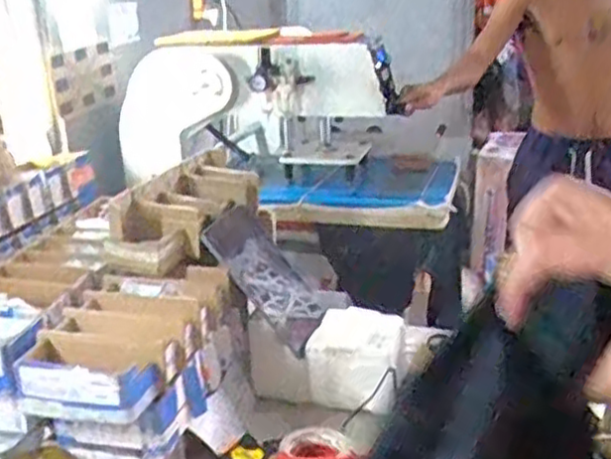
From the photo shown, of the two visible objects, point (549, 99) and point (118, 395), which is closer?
point (118, 395)

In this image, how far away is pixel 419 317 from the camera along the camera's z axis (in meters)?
1.892

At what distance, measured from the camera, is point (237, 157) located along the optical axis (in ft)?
6.933

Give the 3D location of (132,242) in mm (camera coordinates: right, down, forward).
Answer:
(-271, 21, 1145)

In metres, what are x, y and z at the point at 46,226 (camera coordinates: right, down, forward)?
(-0.500, -0.007, 1.401)

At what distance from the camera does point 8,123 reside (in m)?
1.792

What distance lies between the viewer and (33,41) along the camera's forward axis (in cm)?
168.2

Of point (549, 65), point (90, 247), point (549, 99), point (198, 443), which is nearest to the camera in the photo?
point (198, 443)

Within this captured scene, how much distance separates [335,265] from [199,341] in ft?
2.643

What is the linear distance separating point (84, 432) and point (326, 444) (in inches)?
13.22

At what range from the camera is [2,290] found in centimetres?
113.8

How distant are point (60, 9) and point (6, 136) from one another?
34.0 cm

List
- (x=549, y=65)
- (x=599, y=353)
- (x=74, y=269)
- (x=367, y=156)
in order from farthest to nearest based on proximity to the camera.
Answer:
(x=549, y=65), (x=367, y=156), (x=74, y=269), (x=599, y=353)

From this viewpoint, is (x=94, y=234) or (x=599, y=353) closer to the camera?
(x=599, y=353)

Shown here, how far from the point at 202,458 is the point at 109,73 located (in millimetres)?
1266

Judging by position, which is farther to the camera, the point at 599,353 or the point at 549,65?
the point at 549,65

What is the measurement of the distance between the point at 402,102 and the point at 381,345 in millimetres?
736

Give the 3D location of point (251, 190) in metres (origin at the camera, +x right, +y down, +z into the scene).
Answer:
(-0.100, -0.072, 1.358)

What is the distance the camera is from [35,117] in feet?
5.746

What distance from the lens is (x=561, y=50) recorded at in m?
2.085

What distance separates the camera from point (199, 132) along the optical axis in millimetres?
1867

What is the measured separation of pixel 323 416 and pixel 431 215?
0.580 meters

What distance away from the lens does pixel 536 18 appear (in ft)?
6.427
